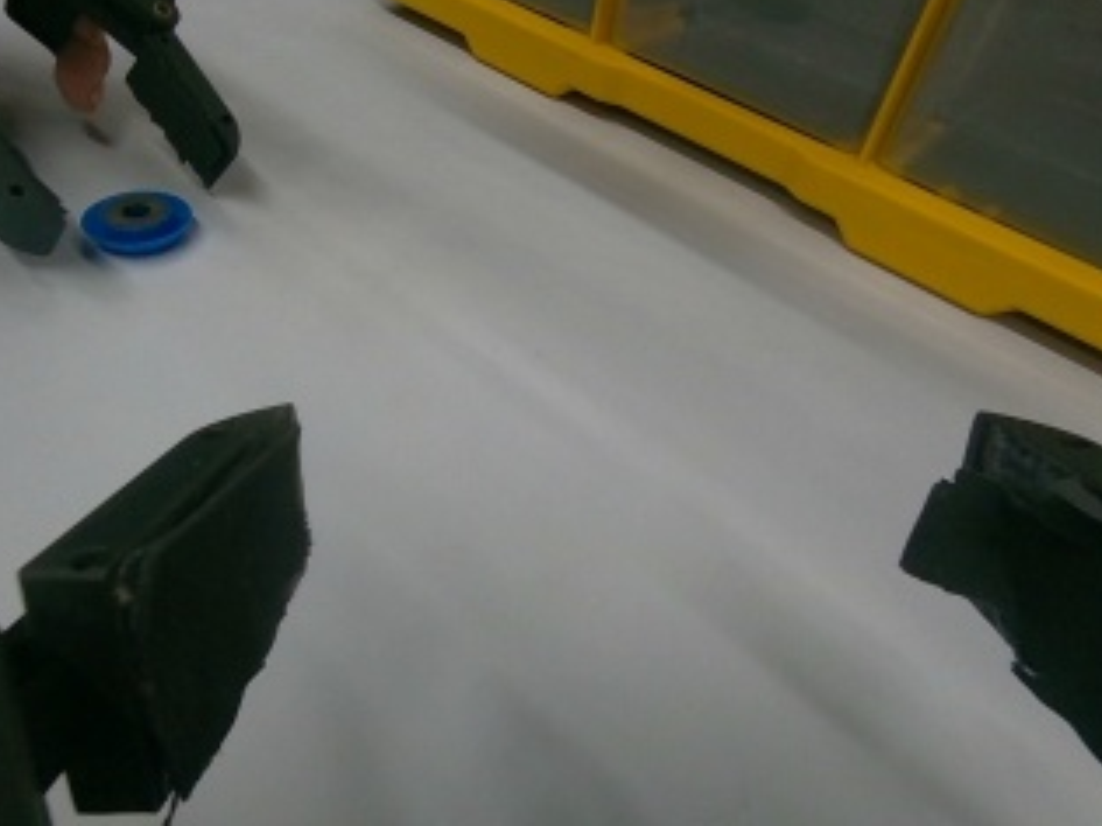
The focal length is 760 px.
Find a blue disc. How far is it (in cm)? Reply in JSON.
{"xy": [134, 222], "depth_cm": 21.7}
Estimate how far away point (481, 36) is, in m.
0.336
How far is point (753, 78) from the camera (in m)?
0.275
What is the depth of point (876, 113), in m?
0.251
